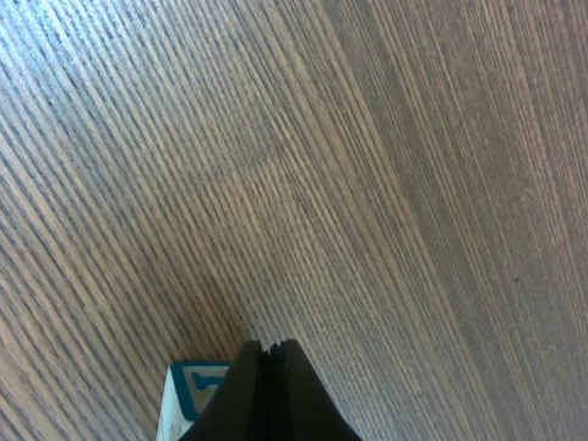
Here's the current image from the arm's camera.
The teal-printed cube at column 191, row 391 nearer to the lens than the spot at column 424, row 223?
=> yes
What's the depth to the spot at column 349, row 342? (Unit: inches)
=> about 5.4 inches
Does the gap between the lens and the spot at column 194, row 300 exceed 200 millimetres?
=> no
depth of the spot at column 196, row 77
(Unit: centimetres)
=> about 10.6 centimetres
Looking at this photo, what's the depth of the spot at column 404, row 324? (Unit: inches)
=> about 5.8 inches
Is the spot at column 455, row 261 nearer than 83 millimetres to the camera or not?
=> no
